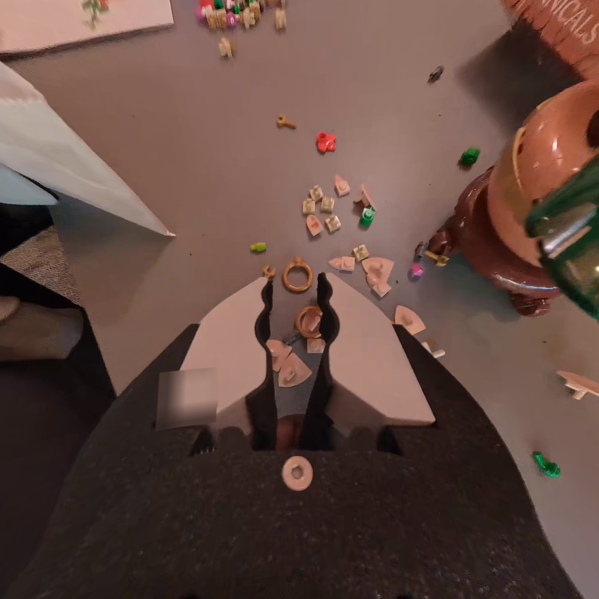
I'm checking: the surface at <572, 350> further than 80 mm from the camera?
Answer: yes
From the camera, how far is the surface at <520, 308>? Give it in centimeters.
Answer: Looking through the camera, the surface at <520, 308> is about 14.4 cm away.
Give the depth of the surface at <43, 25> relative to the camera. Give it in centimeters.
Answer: The camera is separated from the surface at <43, 25> by 21.1 cm.
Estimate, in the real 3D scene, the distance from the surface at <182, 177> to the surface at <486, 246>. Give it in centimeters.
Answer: Straight-line distance, the surface at <182, 177> to the surface at <486, 246>: 19.6 cm.
